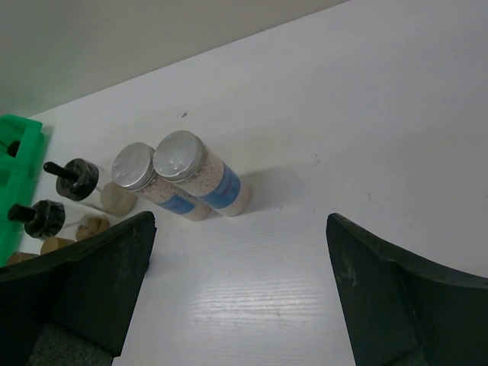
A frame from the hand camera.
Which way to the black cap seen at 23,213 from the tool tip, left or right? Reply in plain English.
Relative to the end effector, the black cap seen at 23,213 falls on the left.
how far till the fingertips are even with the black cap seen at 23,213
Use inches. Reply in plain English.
The remaining forward travel before the fingers are even with the black cap seen at 23,213 is 5.8 inches.
